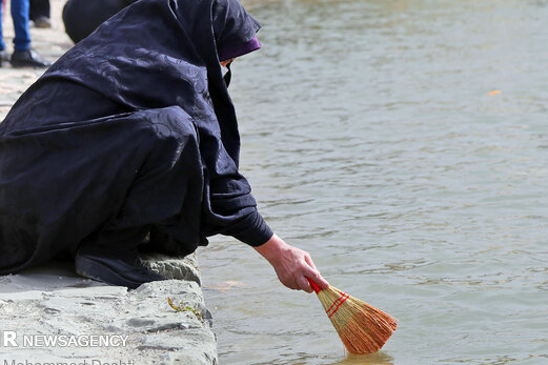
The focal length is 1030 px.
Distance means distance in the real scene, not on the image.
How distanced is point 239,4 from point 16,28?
4.60 metres

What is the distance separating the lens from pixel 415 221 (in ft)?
16.6

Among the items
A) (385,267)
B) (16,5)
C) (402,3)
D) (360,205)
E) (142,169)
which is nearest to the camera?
(142,169)

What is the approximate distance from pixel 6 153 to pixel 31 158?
11 cm

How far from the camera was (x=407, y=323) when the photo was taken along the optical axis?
150 inches

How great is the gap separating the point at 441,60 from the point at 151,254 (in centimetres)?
724

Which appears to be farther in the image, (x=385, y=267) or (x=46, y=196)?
(x=385, y=267)

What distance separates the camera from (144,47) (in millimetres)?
3300

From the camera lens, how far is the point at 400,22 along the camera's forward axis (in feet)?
44.4

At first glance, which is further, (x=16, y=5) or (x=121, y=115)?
(x=16, y=5)

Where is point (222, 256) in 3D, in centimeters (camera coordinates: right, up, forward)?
(-24, -34, 472)

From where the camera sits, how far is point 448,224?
196 inches

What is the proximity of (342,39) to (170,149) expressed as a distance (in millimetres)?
9279

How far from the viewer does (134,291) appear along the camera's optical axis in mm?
3153

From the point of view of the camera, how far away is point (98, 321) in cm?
286

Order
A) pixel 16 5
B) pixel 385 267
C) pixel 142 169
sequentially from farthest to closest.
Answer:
pixel 16 5
pixel 385 267
pixel 142 169

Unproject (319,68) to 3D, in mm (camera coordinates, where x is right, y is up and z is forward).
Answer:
(446, 1120, 10177)

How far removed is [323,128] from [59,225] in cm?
431

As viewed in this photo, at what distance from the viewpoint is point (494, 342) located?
3600 millimetres

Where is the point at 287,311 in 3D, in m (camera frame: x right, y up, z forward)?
(0.05, -0.50, 3.98)

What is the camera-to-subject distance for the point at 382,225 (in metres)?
5.01

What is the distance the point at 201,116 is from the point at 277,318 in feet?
3.33

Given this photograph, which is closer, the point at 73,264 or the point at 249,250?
the point at 73,264
